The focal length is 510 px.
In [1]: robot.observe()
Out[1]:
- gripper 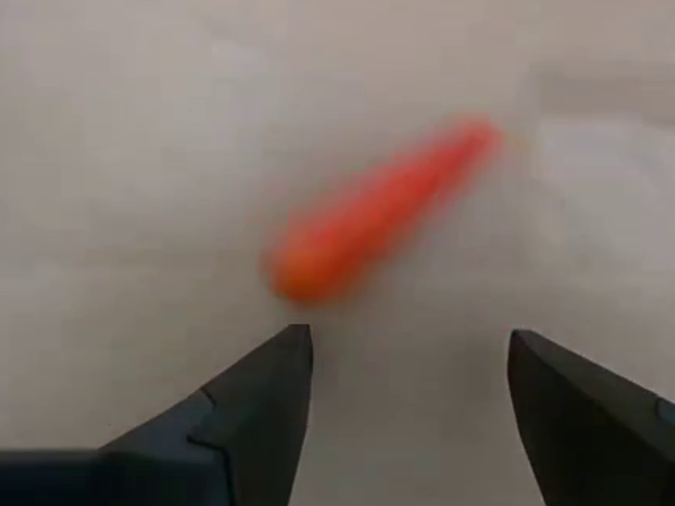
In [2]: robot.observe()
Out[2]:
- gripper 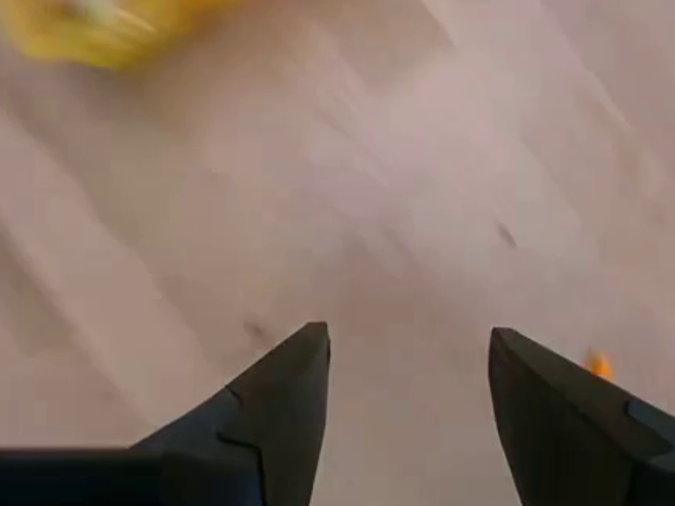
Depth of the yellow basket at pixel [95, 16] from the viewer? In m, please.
roughly 0.240 m
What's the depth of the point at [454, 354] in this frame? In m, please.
roughly 0.250 m
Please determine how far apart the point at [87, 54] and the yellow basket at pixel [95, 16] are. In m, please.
roughly 0.021 m
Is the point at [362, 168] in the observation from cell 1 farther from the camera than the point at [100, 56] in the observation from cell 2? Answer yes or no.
no
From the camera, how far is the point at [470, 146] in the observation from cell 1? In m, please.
roughly 0.109 m
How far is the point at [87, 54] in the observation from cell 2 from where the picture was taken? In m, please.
roughly 0.233 m
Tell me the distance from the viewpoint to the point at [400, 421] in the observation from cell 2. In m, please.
roughly 0.251 m
